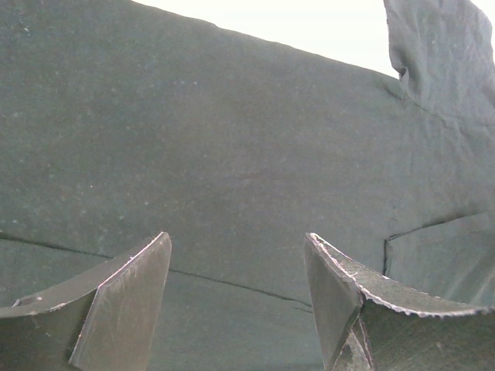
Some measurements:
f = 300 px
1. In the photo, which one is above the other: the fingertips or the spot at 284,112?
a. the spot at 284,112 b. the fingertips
a
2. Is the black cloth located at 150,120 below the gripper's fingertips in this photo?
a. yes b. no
b
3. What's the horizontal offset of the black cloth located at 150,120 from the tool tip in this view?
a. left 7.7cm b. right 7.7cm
a
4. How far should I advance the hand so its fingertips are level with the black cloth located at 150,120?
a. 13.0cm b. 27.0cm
a
